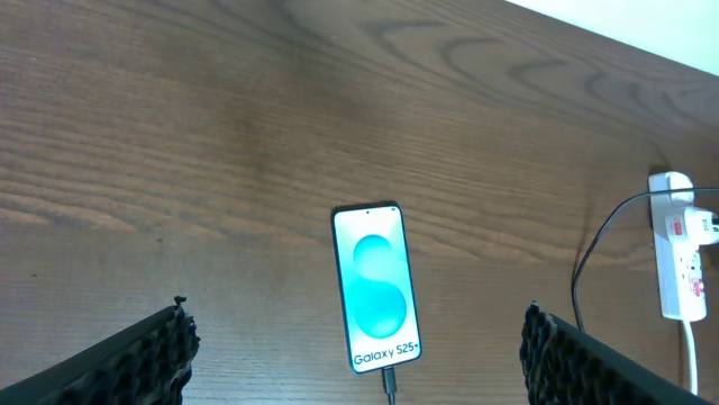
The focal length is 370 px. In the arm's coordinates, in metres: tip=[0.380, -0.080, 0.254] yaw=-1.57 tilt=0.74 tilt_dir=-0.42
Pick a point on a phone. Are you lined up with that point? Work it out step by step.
Phone: at (367, 224)
Spot straight below the gripper: (262, 292)
Error right in the picture ≈ 0.097 m
Error up in the picture ≈ 0.068 m
Picture right, in the arm's axes = (cos(yaw), sin(yaw)) = (cos(-1.57), sin(-1.57)) = (0.001, -1.000)
Picture up, in the arm's axes = (-sin(yaw), cos(yaw)) = (1.000, 0.001)
Move = error right × picture right + error up × picture up = 0.097 × (0.001, -1.000) + 0.068 × (1.000, 0.001) = (0.068, -0.097) m
Goal = tip + move = (0.380, -0.080) + (0.068, -0.097) = (0.448, -0.177) m
Distance to move = √(0.068² + (-0.097)²) = 0.118 m
Lined up (within 0.02 m)? 0.118 ≥ 0.02, so no
